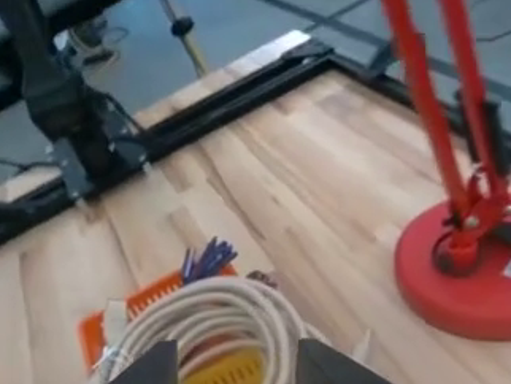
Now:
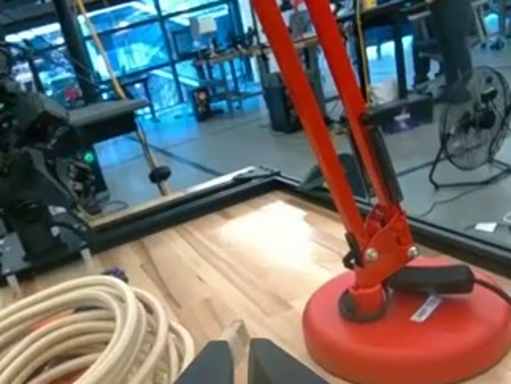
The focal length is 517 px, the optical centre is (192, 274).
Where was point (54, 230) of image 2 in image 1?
[111, 147]
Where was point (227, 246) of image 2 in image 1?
[293, 155]
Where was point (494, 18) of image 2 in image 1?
out of view
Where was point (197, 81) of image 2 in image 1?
out of view
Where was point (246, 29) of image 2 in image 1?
out of view
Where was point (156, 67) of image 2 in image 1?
out of view
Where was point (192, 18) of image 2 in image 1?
out of view
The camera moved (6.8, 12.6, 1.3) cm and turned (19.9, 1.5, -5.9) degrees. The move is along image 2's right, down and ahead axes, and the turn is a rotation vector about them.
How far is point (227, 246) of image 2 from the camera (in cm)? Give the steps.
In image 1: (293, 155)
Lens distortion: small
With the camera's turn undone = (293, 155) rotated by (-19.9, -1.5, 5.9) degrees = (280, 347)
Disparity in y = 347 − 246 = 101 px
Pixels from centre = 347 − 274 = 73 px
Depth = (focal length × move down − pixels from centre × move ahead) ÷ disparity = (517 × 12.6 − 73 × 1.3) ÷ 101 = (6514.2 − 94.9) ÷ 101 = 6419.3 ÷ 101 = 63.6 cm
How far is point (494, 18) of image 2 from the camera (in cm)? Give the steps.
In image 1: out of view, so can't triangulate
Depth ≈ 475.0 cm
